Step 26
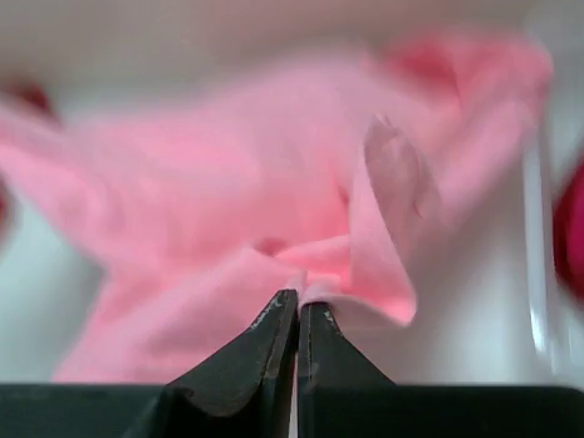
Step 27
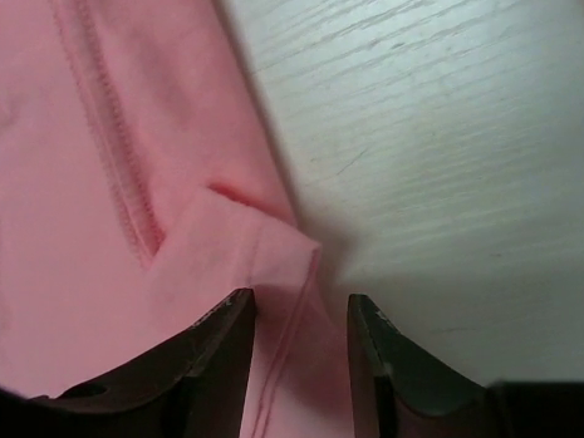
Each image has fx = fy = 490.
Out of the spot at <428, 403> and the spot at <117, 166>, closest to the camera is the spot at <428, 403>.
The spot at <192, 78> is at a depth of 16.3 cm.
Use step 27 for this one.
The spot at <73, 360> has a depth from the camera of 23.7 cm.
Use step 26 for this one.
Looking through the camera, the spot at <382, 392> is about 3.4 cm away.
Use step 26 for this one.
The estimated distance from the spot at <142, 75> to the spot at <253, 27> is 19.8 cm.
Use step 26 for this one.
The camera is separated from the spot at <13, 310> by 64.7 cm.
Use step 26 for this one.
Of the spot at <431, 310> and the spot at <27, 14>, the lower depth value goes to the spot at <431, 310>.
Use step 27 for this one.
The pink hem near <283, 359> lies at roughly 16.5 cm from the camera.
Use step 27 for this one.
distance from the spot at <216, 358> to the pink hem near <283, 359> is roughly 6.9 cm
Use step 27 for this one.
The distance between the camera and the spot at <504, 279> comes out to 14.0 cm.
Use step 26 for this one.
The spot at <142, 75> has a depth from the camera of 71.0 cm.
